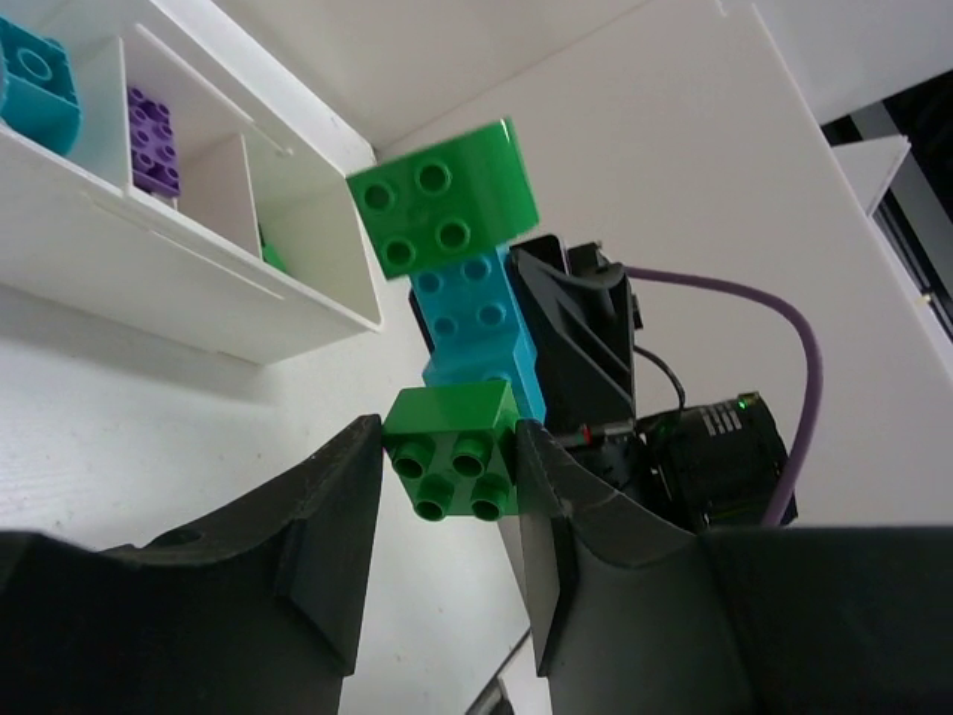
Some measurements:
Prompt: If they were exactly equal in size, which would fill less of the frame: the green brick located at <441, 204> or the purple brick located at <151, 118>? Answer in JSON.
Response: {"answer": "the purple brick"}

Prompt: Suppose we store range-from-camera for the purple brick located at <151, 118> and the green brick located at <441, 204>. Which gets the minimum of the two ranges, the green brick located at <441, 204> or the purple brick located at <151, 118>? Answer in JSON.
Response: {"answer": "the green brick"}

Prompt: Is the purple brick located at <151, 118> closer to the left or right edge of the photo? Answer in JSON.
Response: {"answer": "left"}

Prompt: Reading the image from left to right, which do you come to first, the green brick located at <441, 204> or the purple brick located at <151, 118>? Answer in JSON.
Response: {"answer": "the purple brick"}

